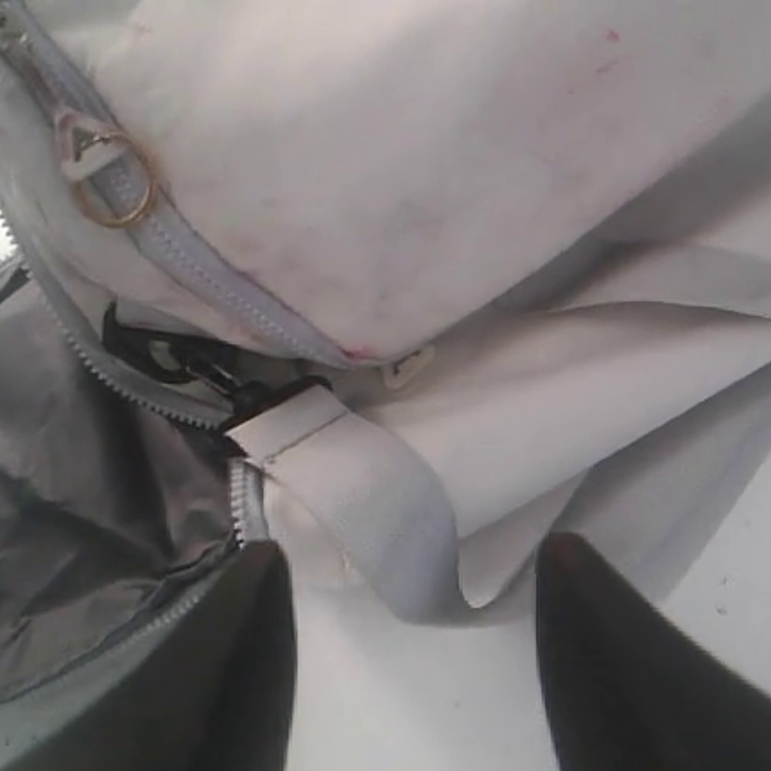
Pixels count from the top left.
Based on the photo, the length of the grey strap at [377, 497] is estimated at three inches.
